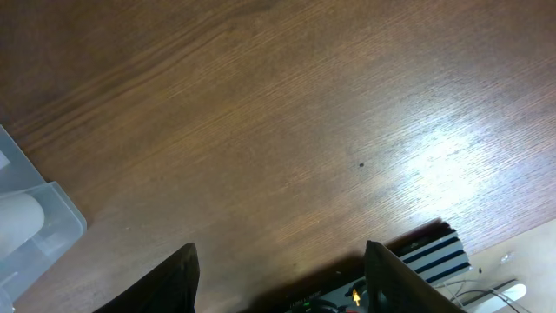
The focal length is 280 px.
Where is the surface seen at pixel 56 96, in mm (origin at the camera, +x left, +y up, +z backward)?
(245, 66, -313)

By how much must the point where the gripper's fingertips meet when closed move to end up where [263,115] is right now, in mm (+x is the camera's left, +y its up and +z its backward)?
(13, 80, -224)

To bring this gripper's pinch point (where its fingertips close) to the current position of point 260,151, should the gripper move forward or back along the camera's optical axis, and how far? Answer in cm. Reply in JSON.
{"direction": "forward", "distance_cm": 23.4}

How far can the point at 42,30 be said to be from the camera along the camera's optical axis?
11.68 inches

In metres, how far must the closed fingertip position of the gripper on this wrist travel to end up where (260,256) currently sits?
0.284

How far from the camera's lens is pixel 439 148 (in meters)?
0.327

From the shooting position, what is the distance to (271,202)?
13.54 inches

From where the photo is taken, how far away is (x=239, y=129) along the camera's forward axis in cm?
32.2

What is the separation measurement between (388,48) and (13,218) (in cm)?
42.4

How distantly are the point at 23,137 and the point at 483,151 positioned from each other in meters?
0.537

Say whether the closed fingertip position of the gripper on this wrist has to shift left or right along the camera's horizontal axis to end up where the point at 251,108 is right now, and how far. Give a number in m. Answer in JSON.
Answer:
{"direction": "left", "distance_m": 0.027}

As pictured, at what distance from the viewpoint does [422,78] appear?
1.013 ft

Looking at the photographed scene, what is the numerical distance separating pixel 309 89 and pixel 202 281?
0.280 meters

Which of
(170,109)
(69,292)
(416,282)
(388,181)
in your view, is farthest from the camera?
(69,292)

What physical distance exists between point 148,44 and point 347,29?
8.37 inches

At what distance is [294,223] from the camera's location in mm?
351

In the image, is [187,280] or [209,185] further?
[209,185]

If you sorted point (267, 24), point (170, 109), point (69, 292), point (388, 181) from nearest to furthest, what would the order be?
point (267, 24)
point (170, 109)
point (388, 181)
point (69, 292)

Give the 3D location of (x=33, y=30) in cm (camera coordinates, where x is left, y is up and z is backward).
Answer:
(25.7, 13.2, -29.7)

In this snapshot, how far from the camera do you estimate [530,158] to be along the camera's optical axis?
0.331 meters

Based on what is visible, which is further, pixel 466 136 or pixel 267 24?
pixel 466 136

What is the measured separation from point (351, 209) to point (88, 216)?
32.7 cm

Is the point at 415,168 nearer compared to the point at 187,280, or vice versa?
the point at 187,280

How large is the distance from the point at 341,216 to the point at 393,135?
0.115m

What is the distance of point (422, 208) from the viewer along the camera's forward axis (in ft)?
1.135

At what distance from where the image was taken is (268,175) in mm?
336

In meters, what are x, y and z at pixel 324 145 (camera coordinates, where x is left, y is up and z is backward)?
(-0.057, 0.011, -0.327)
